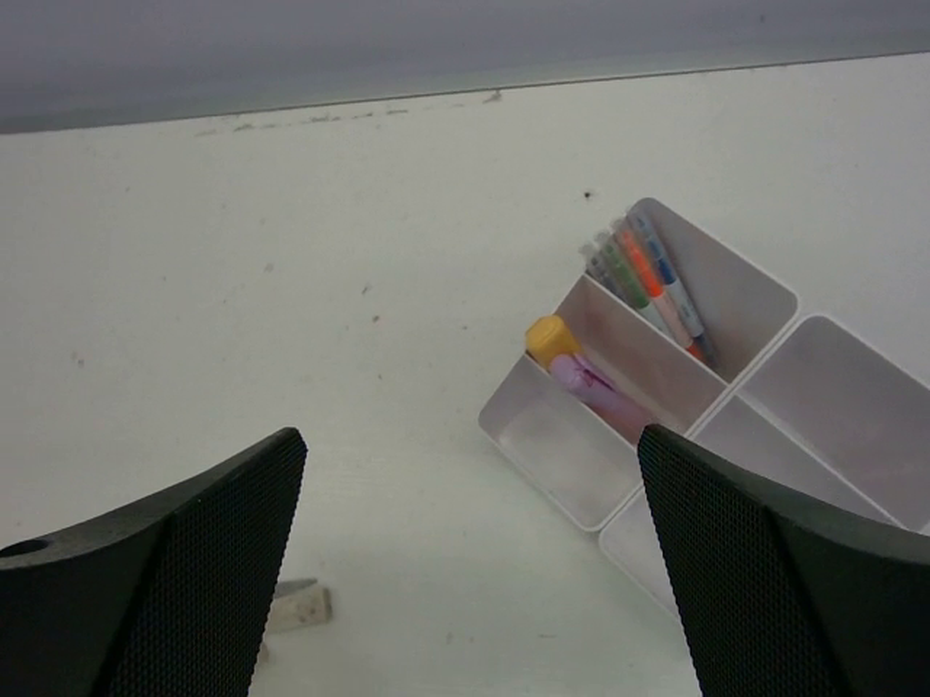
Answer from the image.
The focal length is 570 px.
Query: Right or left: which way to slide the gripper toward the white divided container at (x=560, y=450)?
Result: right
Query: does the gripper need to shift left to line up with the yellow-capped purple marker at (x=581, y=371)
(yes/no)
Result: No
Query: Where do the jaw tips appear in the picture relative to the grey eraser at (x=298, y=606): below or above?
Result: Above
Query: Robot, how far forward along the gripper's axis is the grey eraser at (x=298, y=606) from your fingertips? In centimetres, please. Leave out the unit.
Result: 3.3
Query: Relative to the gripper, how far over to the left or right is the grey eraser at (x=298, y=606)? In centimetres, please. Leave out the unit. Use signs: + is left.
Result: 11.8
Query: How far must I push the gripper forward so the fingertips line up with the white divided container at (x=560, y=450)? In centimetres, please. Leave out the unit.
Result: 11.7
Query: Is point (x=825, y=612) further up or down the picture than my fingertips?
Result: Down
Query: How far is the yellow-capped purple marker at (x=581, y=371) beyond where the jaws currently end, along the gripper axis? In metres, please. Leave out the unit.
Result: 0.102
